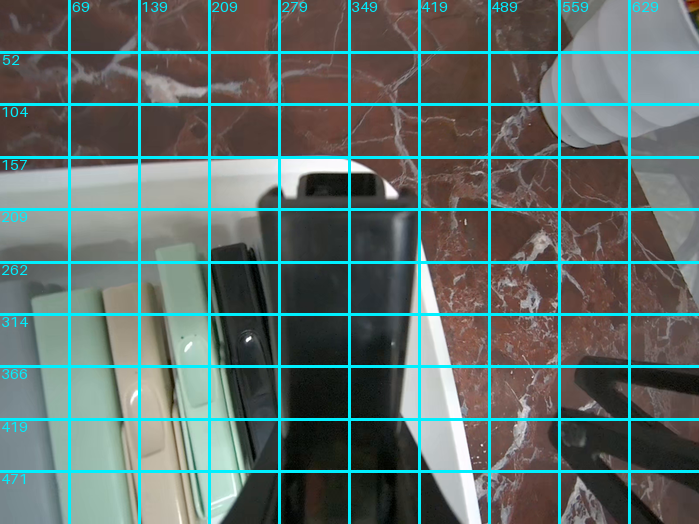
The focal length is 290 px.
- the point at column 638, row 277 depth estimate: 33.1 centimetres
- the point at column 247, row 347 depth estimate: 16.2 centimetres
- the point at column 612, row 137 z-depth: 29.2 centimetres
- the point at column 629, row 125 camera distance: 26.9 centimetres
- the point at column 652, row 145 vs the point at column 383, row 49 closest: The point at column 383, row 49
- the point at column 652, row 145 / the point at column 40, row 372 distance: 60.5 centimetres
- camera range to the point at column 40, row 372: 13.3 centimetres
